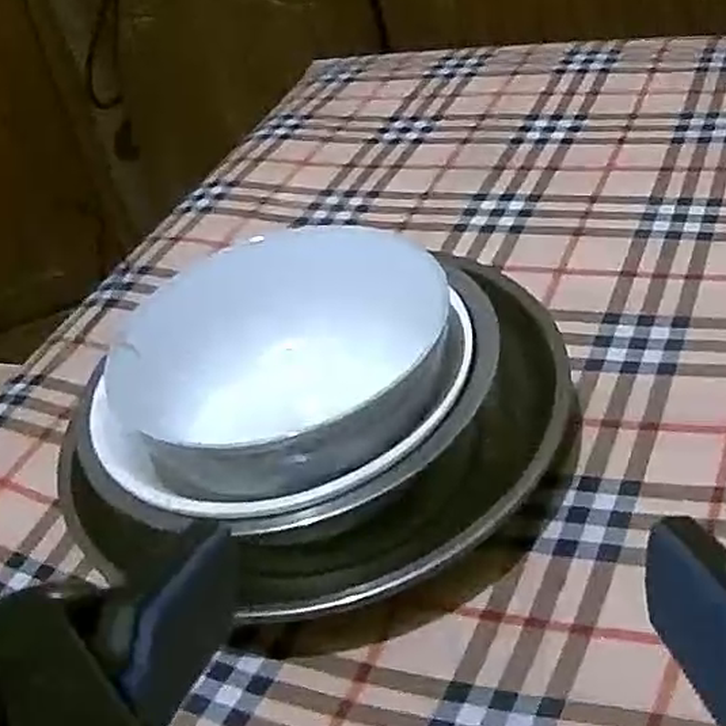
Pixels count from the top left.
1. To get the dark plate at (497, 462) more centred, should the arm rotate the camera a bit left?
no
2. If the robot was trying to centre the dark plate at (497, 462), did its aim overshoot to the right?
no
